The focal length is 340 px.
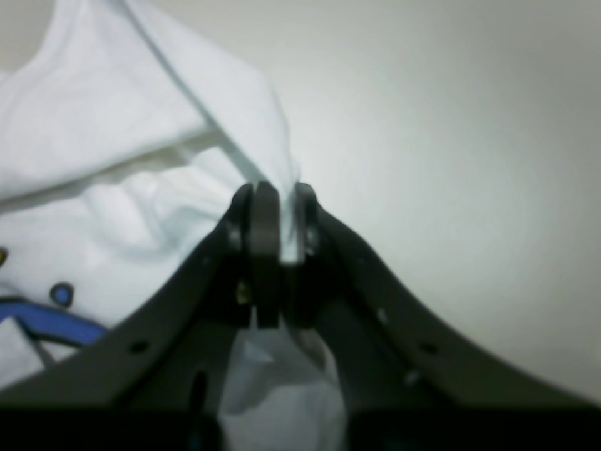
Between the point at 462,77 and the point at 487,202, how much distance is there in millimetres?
62

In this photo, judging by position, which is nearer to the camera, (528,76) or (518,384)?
(518,384)

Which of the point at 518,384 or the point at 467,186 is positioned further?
the point at 467,186

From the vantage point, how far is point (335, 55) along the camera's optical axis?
0.529 feet

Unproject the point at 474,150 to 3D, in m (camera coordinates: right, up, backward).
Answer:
(0.084, 0.037, -0.165)

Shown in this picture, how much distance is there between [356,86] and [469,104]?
56 millimetres

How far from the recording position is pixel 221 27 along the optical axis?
15.8cm

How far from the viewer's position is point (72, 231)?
4.96 inches

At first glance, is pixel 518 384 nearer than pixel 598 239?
Yes

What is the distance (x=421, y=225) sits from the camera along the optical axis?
16.3 centimetres

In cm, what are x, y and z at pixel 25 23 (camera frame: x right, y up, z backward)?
(-12.3, 9.1, -15.4)

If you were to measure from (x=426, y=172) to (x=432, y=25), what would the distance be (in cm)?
7.2

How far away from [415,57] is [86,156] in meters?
0.149

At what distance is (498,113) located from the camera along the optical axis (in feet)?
0.545

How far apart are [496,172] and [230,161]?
127 mm

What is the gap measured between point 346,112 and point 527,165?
0.305 feet

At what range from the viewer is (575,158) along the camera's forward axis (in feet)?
0.553

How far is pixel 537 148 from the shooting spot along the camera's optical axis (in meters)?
0.167

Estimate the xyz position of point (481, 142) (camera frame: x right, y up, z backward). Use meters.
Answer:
(0.088, 0.040, -0.165)

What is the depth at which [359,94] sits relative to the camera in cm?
16.2

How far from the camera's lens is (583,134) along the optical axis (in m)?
0.169
